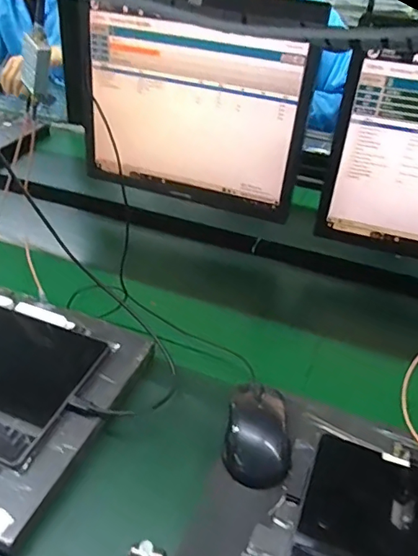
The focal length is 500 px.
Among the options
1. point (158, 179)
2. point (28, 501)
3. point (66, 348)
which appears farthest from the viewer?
point (158, 179)

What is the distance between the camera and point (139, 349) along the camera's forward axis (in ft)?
1.878

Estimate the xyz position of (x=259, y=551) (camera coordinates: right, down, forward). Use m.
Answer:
(0.041, 0.225, 0.407)

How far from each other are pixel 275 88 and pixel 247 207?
7.55 inches

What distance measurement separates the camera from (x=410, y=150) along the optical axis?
670mm

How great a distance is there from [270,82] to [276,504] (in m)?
0.542

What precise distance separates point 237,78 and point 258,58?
0.040 metres

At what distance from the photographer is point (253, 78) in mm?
704

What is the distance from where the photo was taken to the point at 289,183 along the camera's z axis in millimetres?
781

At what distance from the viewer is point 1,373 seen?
0.592 meters

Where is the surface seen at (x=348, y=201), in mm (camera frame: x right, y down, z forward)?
(205, -112, 733)

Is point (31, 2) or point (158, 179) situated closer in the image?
point (158, 179)

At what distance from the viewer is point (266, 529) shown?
42.2cm

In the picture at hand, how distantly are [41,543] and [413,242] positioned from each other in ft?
2.030

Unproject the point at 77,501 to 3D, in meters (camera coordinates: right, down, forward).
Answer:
(-0.124, 0.210, 0.464)

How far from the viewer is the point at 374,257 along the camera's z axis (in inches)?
36.20

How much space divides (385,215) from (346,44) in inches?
15.24

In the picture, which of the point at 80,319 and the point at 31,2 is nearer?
the point at 80,319

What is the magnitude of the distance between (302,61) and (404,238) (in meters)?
0.292

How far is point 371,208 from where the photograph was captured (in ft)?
2.402

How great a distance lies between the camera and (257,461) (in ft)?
1.506

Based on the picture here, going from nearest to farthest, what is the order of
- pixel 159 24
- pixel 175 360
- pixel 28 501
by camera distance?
pixel 28 501 → pixel 175 360 → pixel 159 24

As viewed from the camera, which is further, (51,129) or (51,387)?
(51,129)
